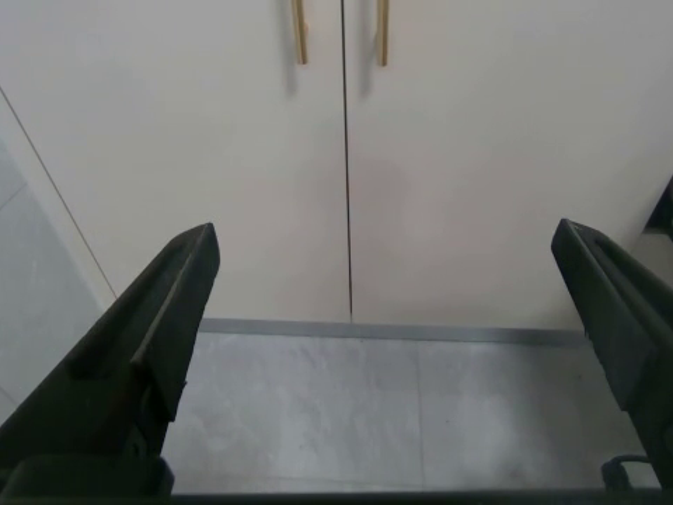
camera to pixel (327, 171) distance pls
Around 608 mm
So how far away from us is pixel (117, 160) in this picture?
Around 620 mm
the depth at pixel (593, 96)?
Around 504 mm
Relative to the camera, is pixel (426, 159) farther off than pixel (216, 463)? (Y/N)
N
